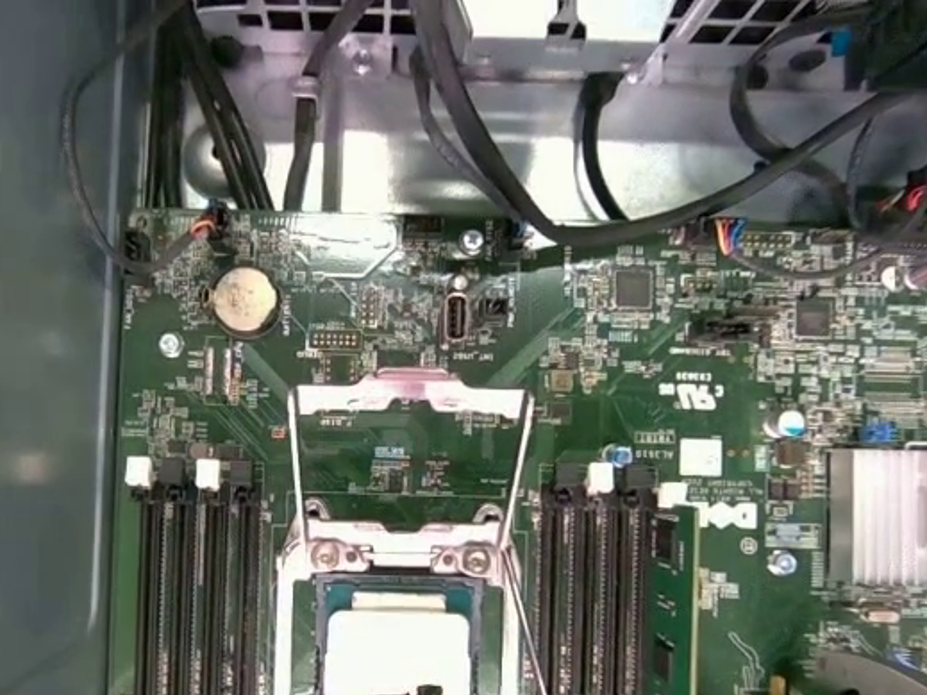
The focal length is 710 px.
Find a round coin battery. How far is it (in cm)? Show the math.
Location: (247, 302)
Endpoints: (219, 276), (270, 326)
Size in the image = √((270 - 219)² + (326 - 276)²) = 71 px
Actual size ≈ 2.2 cm
Distance = focal length · actual size / size in the image = 710 · 2.2 / 71 = 22.0 cm
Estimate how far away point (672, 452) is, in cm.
22.3
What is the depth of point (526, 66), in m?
0.155
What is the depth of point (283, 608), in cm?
22.0
